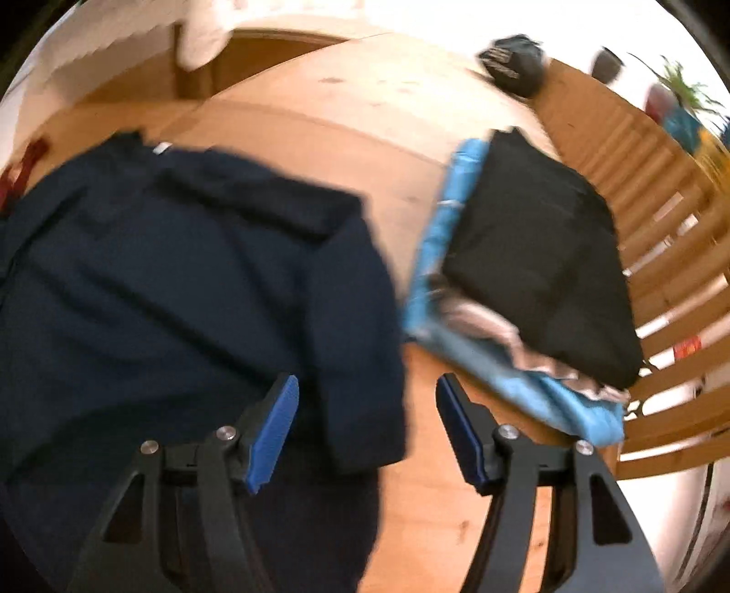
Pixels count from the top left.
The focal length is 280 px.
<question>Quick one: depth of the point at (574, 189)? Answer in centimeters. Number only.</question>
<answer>24.0</answer>
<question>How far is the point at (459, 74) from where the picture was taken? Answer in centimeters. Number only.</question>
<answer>61.2</answer>
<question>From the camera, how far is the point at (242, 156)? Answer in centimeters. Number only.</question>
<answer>19.9</answer>
